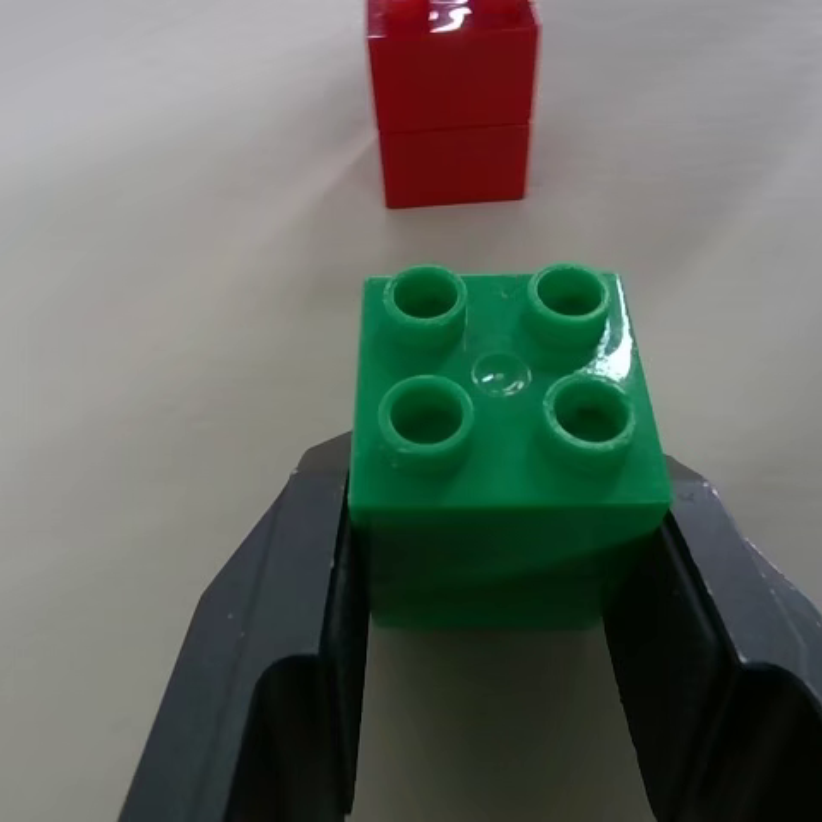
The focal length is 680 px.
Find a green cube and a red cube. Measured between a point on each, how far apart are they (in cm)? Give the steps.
Green cube: pixel (504, 439), depth ~ 7.0 cm
Red cube: pixel (454, 103), depth ~ 13.2 cm
Difference across the image ~ 6.4 cm
Depth difference = 13.2 - 7.0 = 6.2 cm
Total distance = sqrt(difference across the image**2 + depth difference**2) = sqrt(6.4**2 + 6.2**2) = 8.9 cm
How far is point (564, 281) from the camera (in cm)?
8.0
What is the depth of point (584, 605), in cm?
8.1
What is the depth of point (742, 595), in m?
0.062
